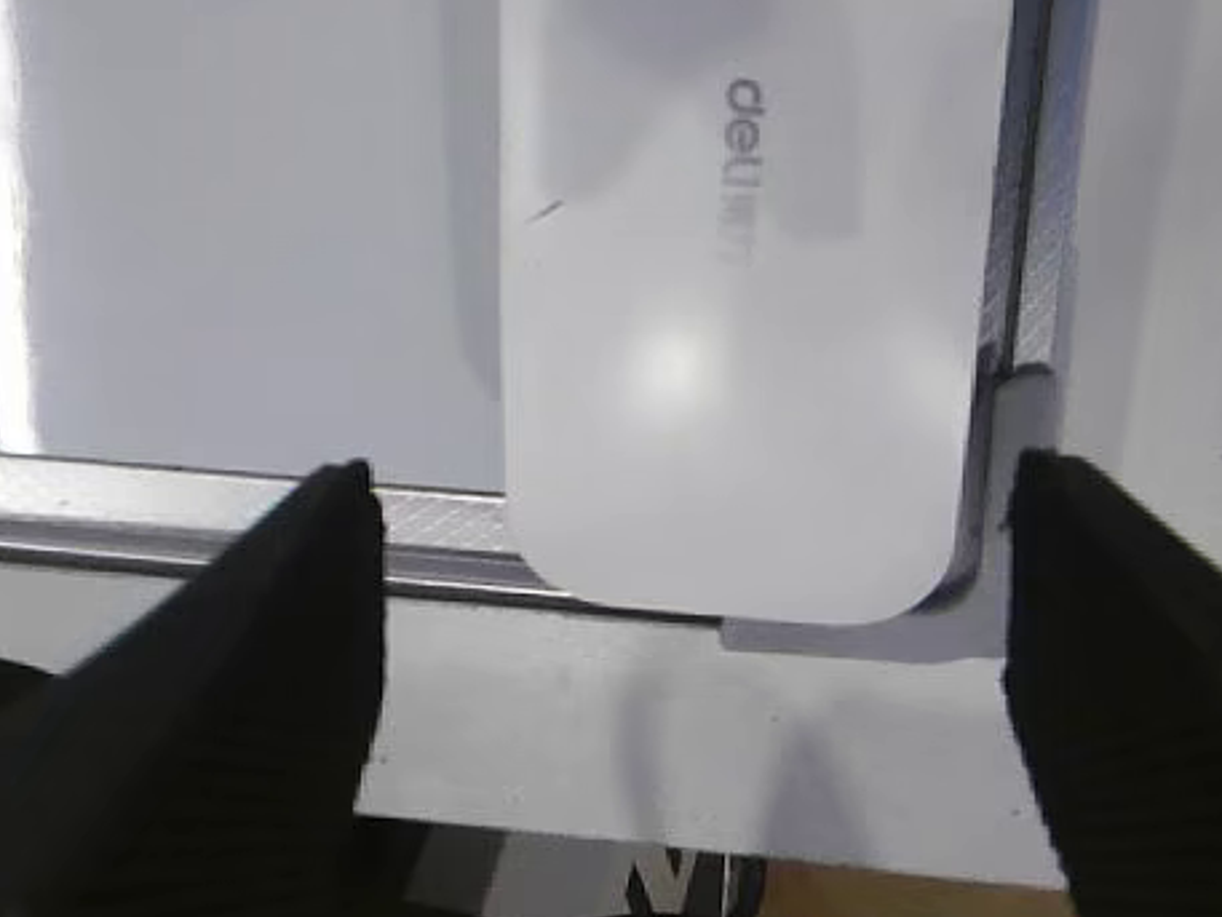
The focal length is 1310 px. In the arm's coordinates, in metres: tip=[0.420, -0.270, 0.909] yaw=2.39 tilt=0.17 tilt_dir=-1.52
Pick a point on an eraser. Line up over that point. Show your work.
Eraser: at (750, 180)
Going straight down, the gripper lands at: (726, 352)
Gap right in the image: about 0.002 m
Gap up in the image: about 0.023 m
Image right, in the arm's axes = (cos(yaw), sin(yaw)) = (cos(2.39), sin(2.39)) = (-0.731, 0.683)
Image up, in the arm's axes = (-sin(yaw), cos(yaw)) = (-0.683, -0.731)
Move = gap right * image right + gap up * image up = 0.002 * (-0.731, 0.683) + 0.023 * (-0.683, -0.731) = (-0.017, -0.015) m
Target = tip + move = (0.420, -0.270) + (-0.017, -0.015) = (0.403, -0.285) m
Length of the move = sqrt((-0.017)^2 + (-0.015)^2) = 0.023 m
Lined up before moving (within 0.02 m)? 0.023 >= 0.02, so no
